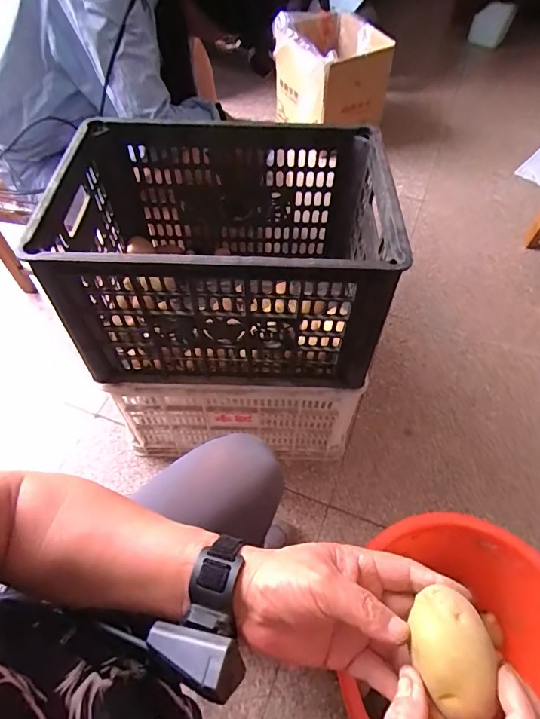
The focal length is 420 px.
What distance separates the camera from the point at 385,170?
23.95 inches

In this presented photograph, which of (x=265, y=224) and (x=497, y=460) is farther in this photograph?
(x=497, y=460)

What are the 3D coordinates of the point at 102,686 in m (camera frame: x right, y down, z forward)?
(-0.125, 0.244, 0.313)

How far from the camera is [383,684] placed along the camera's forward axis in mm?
293

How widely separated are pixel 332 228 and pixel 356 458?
535mm

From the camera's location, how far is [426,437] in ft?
3.443

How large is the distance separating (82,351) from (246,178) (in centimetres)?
41.6

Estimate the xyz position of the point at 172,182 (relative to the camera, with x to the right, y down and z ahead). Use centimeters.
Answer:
(-18.0, -32.6, 77.5)

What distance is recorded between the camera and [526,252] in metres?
1.421

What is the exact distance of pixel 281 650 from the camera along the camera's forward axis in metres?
0.307

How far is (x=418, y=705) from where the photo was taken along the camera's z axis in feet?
0.819

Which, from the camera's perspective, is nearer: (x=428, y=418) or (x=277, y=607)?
(x=277, y=607)

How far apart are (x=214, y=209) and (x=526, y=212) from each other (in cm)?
130.7

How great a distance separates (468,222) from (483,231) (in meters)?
0.072

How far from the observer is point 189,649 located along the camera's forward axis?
28.9 cm

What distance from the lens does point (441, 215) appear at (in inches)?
61.44

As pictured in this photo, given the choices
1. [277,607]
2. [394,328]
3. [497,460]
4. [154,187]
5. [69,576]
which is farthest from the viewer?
[394,328]

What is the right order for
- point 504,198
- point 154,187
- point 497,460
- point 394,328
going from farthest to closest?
point 504,198
point 394,328
point 497,460
point 154,187

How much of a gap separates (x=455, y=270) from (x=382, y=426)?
630mm

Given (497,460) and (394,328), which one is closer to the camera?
(497,460)

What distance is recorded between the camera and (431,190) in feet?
5.402

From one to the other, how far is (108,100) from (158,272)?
1.370ft

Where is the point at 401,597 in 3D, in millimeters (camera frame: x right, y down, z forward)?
(99, 178, 315)
